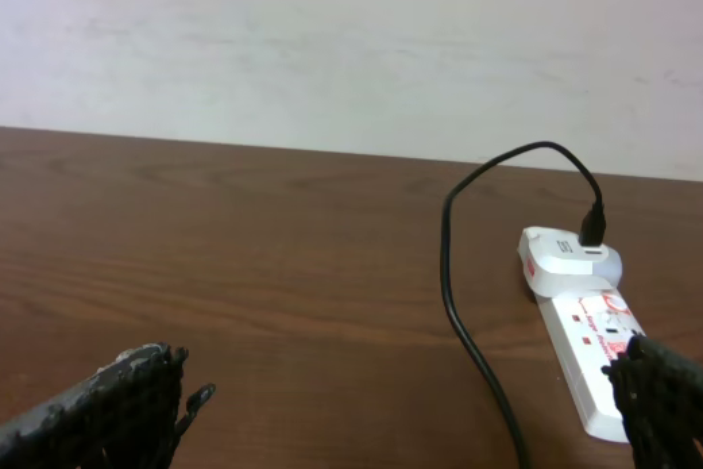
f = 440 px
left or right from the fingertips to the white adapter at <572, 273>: Right.
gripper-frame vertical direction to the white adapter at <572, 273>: Down.
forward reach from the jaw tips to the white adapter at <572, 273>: 0.214 m.
